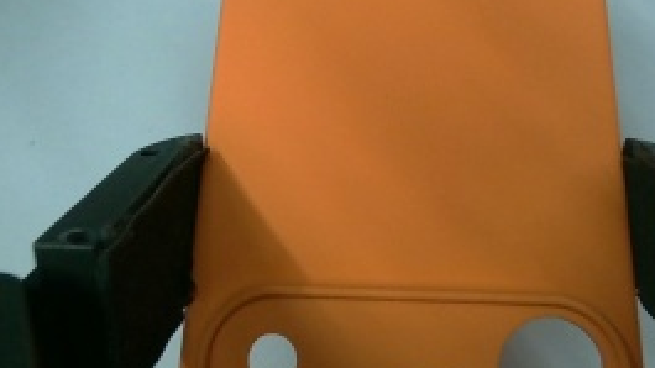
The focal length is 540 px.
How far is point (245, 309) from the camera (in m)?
0.08
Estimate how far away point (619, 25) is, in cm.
17.9
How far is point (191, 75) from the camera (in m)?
0.19
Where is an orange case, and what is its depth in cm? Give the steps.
Pixel: (411, 203)
Edges: (208, 125), (616, 125)
Apparent size = 616 − 208 = 408 px
Real size ≈ 6.4 cm
Depth = focal length × real size ÷ apparent size = 540 × 6.4 ÷ 408 = 8.5 cm
